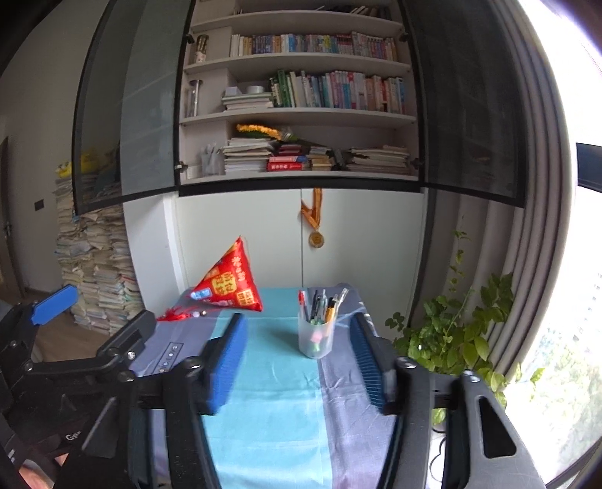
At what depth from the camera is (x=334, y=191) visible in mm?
881

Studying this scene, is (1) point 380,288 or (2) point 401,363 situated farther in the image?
(1) point 380,288

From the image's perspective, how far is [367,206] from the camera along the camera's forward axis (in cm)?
90.1

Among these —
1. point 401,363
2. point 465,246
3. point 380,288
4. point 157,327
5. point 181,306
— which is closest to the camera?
point 401,363

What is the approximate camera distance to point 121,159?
29.09 inches

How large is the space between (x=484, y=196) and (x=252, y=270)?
0.909 meters

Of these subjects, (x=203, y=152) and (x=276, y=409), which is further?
(x=203, y=152)

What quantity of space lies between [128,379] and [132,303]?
1.332 metres

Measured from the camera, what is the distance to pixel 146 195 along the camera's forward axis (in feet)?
2.150

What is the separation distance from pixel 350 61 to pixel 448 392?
1135 millimetres

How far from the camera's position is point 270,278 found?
97.6 centimetres

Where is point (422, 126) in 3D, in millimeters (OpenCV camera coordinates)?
(516, -512, 808)

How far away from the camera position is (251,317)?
599 millimetres

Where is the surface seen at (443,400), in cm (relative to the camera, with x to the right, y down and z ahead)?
(5.1, 5.5, 5.8)

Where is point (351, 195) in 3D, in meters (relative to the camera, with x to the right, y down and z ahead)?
(0.199, -0.193, 0.887)

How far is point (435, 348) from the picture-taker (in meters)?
0.584

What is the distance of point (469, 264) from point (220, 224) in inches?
38.55

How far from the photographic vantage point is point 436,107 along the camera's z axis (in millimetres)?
734

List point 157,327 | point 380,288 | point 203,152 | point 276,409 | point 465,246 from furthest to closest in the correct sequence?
point 380,288
point 203,152
point 465,246
point 157,327
point 276,409

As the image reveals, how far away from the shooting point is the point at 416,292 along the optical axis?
3.479ft

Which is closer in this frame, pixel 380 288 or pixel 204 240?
pixel 204 240

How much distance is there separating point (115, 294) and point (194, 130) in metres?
0.998

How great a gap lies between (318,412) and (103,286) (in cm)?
138.9
